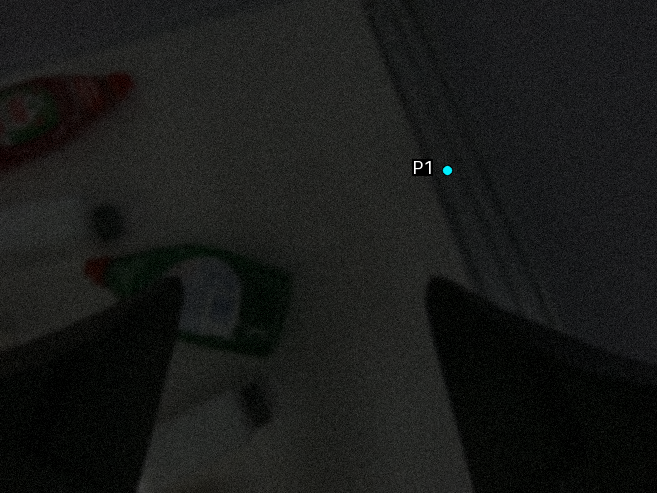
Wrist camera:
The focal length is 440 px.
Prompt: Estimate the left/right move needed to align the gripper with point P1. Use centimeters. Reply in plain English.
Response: The lateral offset of point P1 from the gripper fingertips is 15.8 cm to the right.

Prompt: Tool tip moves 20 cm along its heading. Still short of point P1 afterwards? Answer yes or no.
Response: yes

